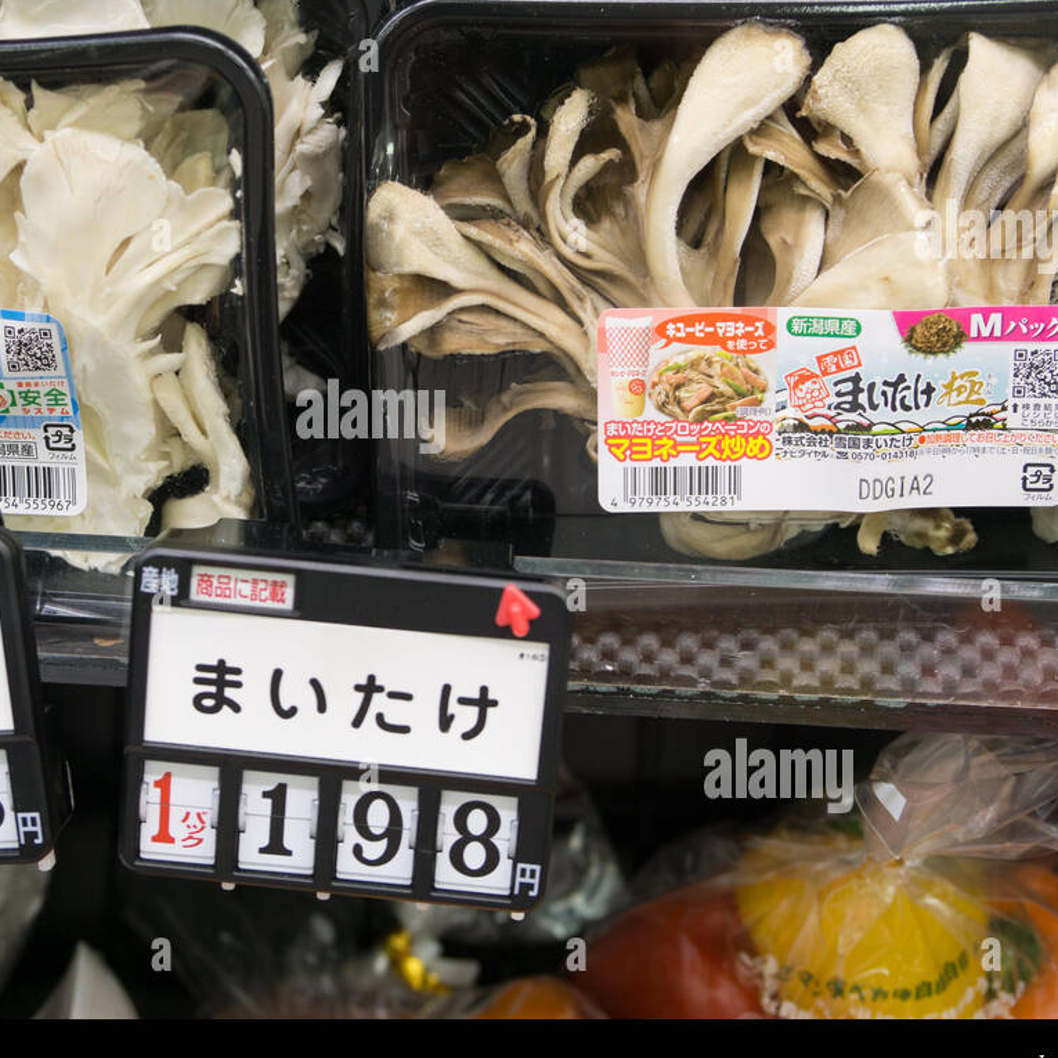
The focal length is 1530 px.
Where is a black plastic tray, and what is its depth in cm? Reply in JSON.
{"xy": [332, 0], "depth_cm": 33.2}
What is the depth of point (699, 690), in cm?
32.3
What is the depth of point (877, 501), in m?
0.319
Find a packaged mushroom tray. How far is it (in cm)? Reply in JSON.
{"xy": [39, 0], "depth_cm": 32.7}
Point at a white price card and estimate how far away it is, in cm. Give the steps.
Position in the image: (345, 693)
Edge pixels: (150, 671), (542, 711)
Span in the image = √((542 − 150)² + (711 − 671)²) = 394 px
Actual span ≈ 8.1 cm
Depth = focal length × actual span ÷ span in the image = 1530 × 8.1 ÷ 394 = 31.5 cm
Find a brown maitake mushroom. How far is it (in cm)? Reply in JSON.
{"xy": [812, 238], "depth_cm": 31.6}
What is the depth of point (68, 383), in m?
0.326
